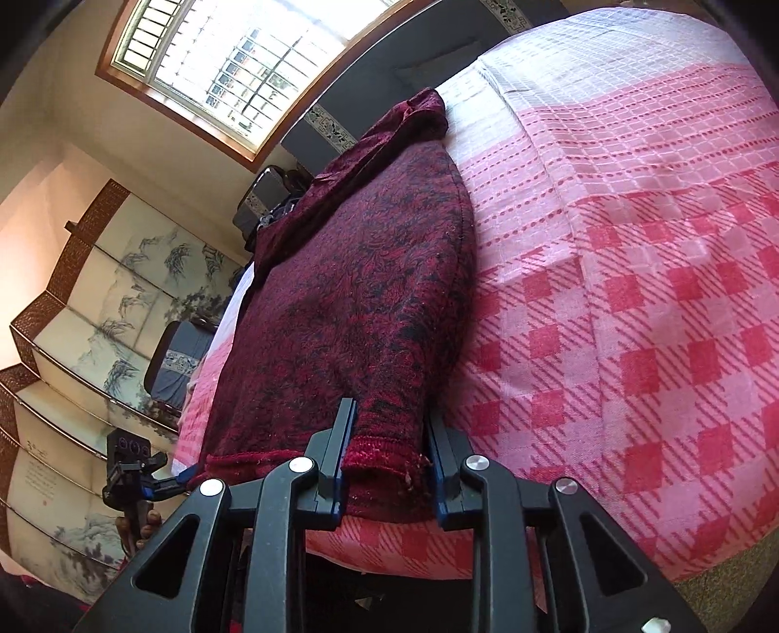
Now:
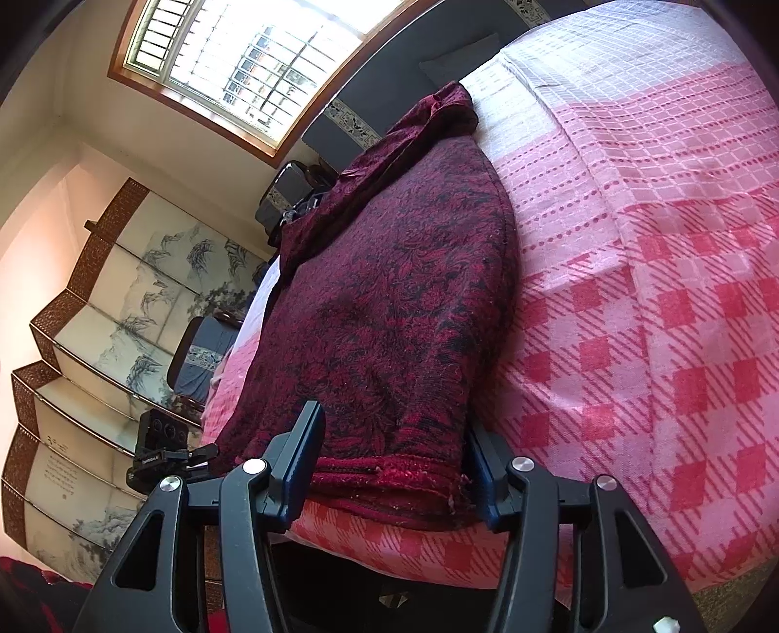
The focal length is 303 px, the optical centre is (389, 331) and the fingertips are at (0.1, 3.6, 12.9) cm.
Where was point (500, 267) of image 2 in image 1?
[455, 260]
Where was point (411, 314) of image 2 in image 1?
[373, 311]
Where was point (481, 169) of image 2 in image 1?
[445, 171]
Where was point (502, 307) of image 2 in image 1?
[460, 299]
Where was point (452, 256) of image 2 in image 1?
[411, 253]
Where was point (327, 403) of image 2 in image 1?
[292, 398]
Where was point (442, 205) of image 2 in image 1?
[406, 206]
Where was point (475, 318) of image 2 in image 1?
[427, 308]
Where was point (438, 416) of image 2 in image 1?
[390, 398]
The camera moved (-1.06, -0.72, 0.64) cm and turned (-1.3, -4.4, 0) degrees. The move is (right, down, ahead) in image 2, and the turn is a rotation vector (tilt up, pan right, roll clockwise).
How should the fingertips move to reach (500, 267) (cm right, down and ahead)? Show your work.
In image 1: (455, 260)
Lens distortion: too large to triangulate
Depth ≈ 13.8 cm
Right of the camera ≈ 5.4 cm
Down from the camera ≈ -3.1 cm
Offset = (right, down, depth) - fingertips = (5.4, -3.1, 13.8) - (0.1, 3.6, 12.9) = (5.3, -6.7, 0.9) cm
Between the fingers? no
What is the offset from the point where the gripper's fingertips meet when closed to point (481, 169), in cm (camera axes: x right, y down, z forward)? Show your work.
In image 1: (445, 171)
Lens distortion: too large to triangulate
Depth ≈ 20.3 cm
Right of the camera ≈ 7.2 cm
Down from the camera ≈ -12.6 cm
Offset = (right, down, depth) - fingertips = (7.2, -12.6, 20.3) - (0.1, 3.6, 12.9) = (7.1, -16.2, 7.4) cm
Between the fingers? no
